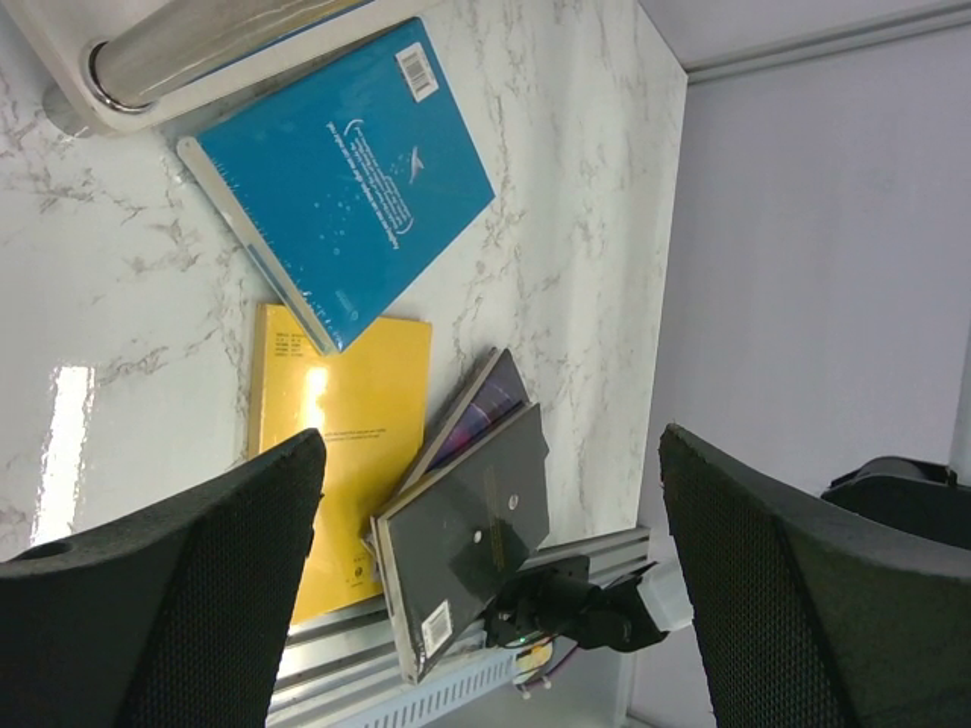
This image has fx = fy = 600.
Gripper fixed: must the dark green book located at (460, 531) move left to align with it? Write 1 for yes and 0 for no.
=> 0
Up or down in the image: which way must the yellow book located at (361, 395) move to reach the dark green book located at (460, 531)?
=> down
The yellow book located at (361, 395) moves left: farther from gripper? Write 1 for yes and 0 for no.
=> 1
